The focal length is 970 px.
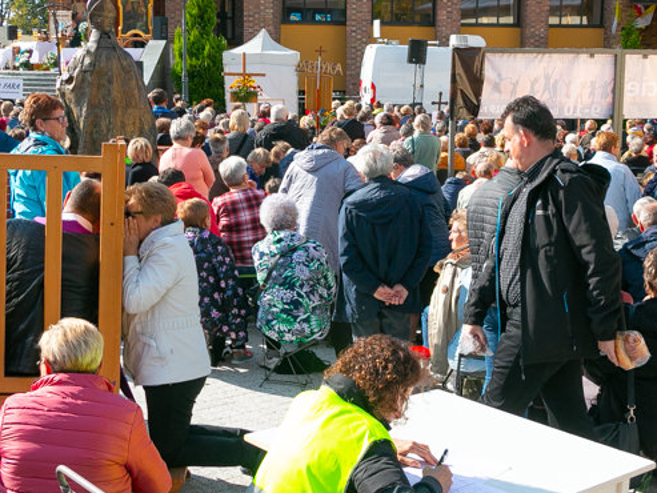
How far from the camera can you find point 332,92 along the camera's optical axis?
102 feet

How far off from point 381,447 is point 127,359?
2459mm

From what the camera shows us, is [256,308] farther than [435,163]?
No

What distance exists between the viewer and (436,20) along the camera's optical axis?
32.1m

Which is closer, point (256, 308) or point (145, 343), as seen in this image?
point (145, 343)

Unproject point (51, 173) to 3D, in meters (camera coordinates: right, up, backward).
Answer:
(-1.28, 0.33, -4.41)

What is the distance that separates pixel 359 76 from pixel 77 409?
29020 millimetres

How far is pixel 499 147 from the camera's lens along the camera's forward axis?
1135 centimetres

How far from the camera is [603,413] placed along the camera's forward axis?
5.30 m

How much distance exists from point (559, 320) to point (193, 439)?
6.73ft

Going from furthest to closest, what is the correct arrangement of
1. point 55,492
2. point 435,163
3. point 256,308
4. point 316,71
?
point 316,71, point 435,163, point 256,308, point 55,492

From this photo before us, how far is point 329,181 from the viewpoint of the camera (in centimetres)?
783

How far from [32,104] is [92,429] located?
3.91 m

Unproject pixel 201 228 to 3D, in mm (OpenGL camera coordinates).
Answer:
(-888, 127, -6753)

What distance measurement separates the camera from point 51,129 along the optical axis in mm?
6767

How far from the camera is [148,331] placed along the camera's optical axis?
5005 millimetres

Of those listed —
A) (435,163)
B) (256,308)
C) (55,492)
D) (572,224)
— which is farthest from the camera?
(435,163)

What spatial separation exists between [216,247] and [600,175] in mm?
3103

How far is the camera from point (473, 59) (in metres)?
9.89

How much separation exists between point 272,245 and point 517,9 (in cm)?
2786

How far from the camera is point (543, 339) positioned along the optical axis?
14.6ft

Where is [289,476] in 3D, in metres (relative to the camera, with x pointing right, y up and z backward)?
(-0.12, -0.70, -2.99)

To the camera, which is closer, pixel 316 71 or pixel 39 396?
pixel 39 396
